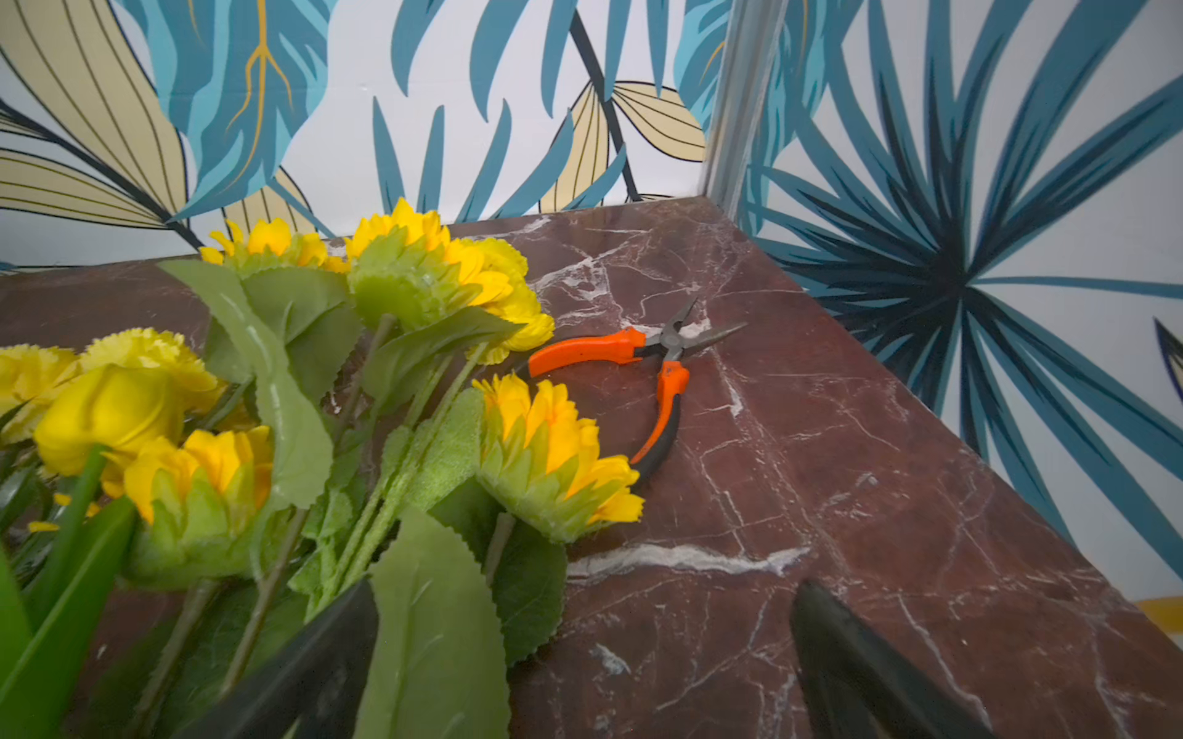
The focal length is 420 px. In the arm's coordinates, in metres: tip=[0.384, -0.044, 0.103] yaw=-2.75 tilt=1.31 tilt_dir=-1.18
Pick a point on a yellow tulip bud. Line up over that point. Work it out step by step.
Yellow tulip bud: pixel (117, 406)
Going straight down, the gripper lands at: (580, 704)
Offset right in the image ≈ -0.166 m
Offset up in the image ≈ 0.063 m
Image right, in the arm's axes = (cos(yaw), sin(yaw)) = (cos(-2.75), sin(-2.75)) = (-0.924, -0.382)
Image up, in the arm's axes = (-sin(yaw), cos(yaw)) = (0.382, -0.924)
Move = offset right * image right + offset up * image up = -0.166 * (-0.924, -0.382) + 0.063 * (0.382, -0.924) = (0.177, 0.005) m
Goal = tip + move = (0.384, -0.044) + (0.177, 0.005) = (0.561, -0.039) m
Distance to move = sqrt(0.177^2 + 0.005^2) = 0.177 m
Lined up already (within 0.02 m)? 0.177 >= 0.02, so no
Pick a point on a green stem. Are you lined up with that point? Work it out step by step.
Green stem: pixel (203, 591)
Going straight down, the gripper lands at: (580, 704)
Offset right in the image ≈ -0.140 m
Offset up in the image ≈ 0.024 m
Image right, in the arm's axes = (cos(yaw), sin(yaw)) = (cos(-2.75), sin(-2.75)) = (-0.924, -0.382)
Image up, in the arm's axes = (-sin(yaw), cos(yaw)) = (0.382, -0.924)
Move = offset right * image right + offset up * image up = -0.140 * (-0.924, -0.382) + 0.024 * (0.382, -0.924) = (0.139, 0.031) m
Goal = tip + move = (0.384, -0.044) + (0.139, 0.031) = (0.523, -0.013) m
Distance to move = sqrt(0.139^2 + 0.031^2) = 0.142 m
Lined up (within 0.02 m)? 0.142 >= 0.02, so no
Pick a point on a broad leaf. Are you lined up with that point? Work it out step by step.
Broad leaf: pixel (289, 411)
Going straight down, the gripper lands at: (580, 704)
Offset right in the image ≈ -0.102 m
Offset up in the image ≈ 0.059 m
Image right, in the arm's axes = (cos(yaw), sin(yaw)) = (cos(-2.75), sin(-2.75)) = (-0.924, -0.382)
Image up, in the arm's axes = (-sin(yaw), cos(yaw)) = (0.382, -0.924)
Move = offset right * image right + offset up * image up = -0.102 * (-0.924, -0.382) + 0.059 * (0.382, -0.924) = (0.117, -0.016) m
Goal = tip + move = (0.384, -0.044) + (0.117, -0.016) = (0.501, -0.060) m
Distance to move = sqrt(0.117^2 + (-0.016)^2) = 0.118 m
Lined up (within 0.02 m)? 0.118 >= 0.02, so no
